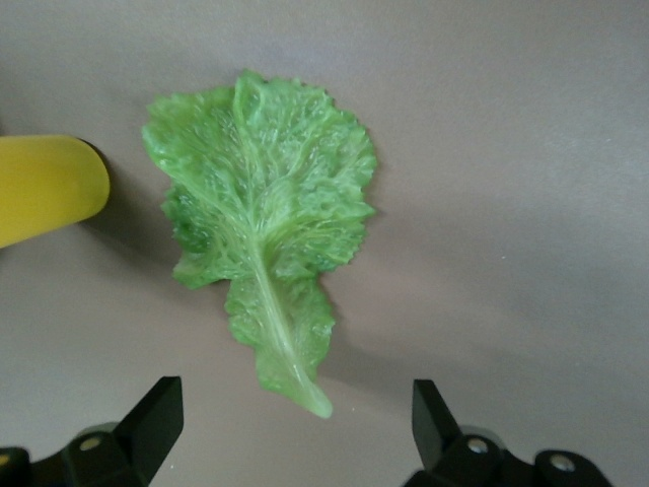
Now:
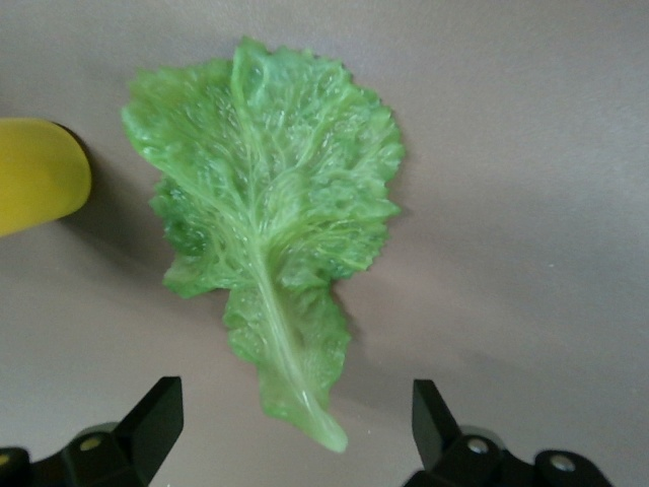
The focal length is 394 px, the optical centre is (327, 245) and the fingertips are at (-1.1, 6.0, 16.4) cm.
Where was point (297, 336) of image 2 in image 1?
[289, 319]
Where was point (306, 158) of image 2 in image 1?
[296, 168]
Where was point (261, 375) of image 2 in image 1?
[257, 355]
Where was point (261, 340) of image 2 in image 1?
[258, 324]
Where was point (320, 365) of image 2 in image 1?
[309, 345]
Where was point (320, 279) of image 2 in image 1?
[309, 271]
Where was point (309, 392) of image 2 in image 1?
[300, 365]
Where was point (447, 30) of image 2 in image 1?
[411, 64]
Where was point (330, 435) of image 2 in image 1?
[317, 402]
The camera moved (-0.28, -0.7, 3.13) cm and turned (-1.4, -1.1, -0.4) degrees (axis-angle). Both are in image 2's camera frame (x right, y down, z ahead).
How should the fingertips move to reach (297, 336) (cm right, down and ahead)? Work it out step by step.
In image 1: (289, 319)
Lens distortion: small
Corrected for the turn = (289, 319) rotated by (1.4, 1.1, 0.4) degrees = (296, 309)
Shift in y = 309 - 336 = -27 px
Pixels from centre = 309 - 245 = 64 px
Depth = (focal length · move down - pixels from centre · move ahead) / shift = (394 · (-0.7) - 64 · 3.13) / (-27) = (-275.8 - 200.32) / (-27) = -476.12 / (-27) = 17.6 cm
Right of the camera = (x - centre x) · depth / focal length = (297 - 327) · 17.6 / 394 = -1.3 cm
Down from the camera = (y - centre y) · depth / focal length = (336 - 245) · 17.6 / 394 = 4.1 cm
From the fingertips = (right, down, depth) - fingertips = (-1.3, 4.1, 17.6) - (-1.1, 6.0, 16.4) = (-0.2, -1.9, 1.2) cm
Is that point where the fingertips would close? maybe
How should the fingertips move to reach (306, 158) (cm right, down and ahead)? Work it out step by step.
In image 1: (296, 168)
Lens distortion: small
Corrected for the turn = (296, 168) rotated by (1.4, 1.1, 0.4) degrees = (304, 158)
Shift in x = 304 - 306 = -2 px, too small to triangulate
Estimated depth ≈ 16.3 cm
Right of the camera = (x - centre x) · depth / focal length = (306 - 327) · 16.3 / 394 = -0.9 cm
Down from the camera = (y - centre y) · depth / focal length = (158 - 245) · 16.3 / 394 = -3.6 cm
From the fingertips = (right, down, depth) - fingertips = (-0.9, -3.6, 16.3) - (-1.1, 6.0, 16.4) = (0.2, -9.6, -0.1) cm
Is that point where the fingertips would close? no
